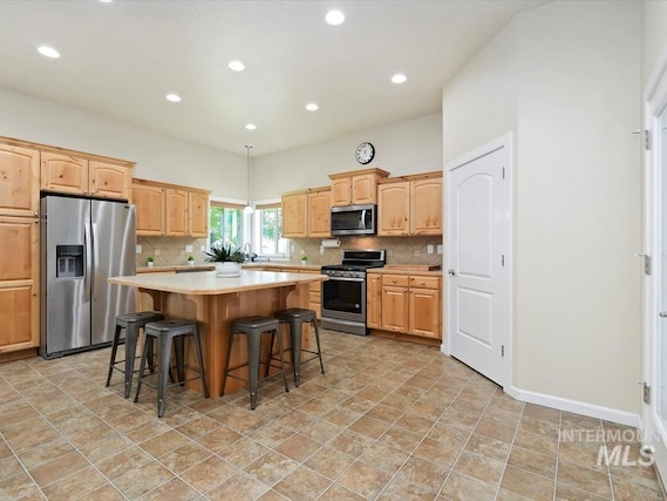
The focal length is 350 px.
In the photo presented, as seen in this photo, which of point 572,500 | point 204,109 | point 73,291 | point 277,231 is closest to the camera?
point 572,500

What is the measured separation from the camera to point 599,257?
2.50 m

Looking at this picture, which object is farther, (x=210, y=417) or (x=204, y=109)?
(x=204, y=109)

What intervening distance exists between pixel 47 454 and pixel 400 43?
13.1 ft

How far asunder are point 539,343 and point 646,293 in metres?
0.76

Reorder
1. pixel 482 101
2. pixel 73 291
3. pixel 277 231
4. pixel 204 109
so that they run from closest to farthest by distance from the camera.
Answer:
pixel 482 101 < pixel 73 291 < pixel 204 109 < pixel 277 231

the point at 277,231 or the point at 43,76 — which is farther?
the point at 277,231

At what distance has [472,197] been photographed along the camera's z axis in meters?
3.44

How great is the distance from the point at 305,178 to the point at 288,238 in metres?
1.17

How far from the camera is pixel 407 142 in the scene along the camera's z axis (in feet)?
17.0

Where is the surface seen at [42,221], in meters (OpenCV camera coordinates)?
(-3.19, -0.32, 3.76)

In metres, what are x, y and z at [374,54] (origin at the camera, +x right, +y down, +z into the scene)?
(0.39, -1.89, 3.37)

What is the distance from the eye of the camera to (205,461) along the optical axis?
1933 millimetres

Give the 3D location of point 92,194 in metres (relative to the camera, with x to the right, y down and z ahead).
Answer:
(-2.93, -0.68, 4.17)

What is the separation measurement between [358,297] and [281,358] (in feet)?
7.21

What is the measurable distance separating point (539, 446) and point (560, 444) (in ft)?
0.49

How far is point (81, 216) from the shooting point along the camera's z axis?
3.96m

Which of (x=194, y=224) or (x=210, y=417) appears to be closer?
(x=210, y=417)

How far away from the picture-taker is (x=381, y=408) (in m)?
2.61

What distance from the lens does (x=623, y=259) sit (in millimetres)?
2430

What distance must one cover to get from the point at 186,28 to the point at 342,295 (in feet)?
11.7

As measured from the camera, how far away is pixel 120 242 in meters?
4.30

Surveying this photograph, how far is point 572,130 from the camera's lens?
8.46ft
